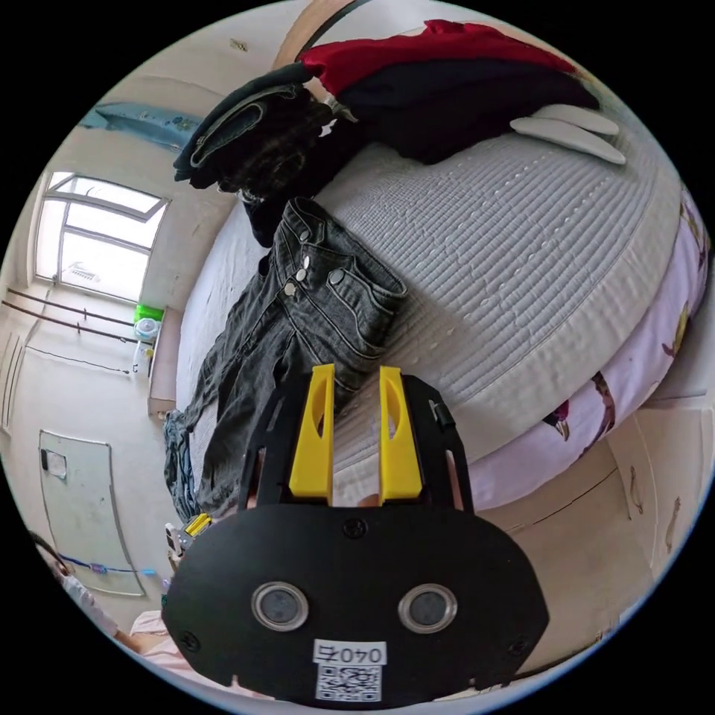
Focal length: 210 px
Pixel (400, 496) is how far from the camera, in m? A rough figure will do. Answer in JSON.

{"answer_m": 0.06}

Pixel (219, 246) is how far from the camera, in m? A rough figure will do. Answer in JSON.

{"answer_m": 1.17}

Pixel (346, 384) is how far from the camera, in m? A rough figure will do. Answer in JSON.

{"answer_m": 0.20}

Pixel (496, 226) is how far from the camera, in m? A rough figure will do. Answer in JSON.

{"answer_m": 0.14}

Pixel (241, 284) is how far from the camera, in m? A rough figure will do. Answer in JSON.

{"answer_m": 0.54}

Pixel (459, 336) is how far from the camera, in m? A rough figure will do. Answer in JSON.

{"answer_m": 0.15}

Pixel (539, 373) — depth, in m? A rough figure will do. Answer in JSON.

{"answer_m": 0.12}

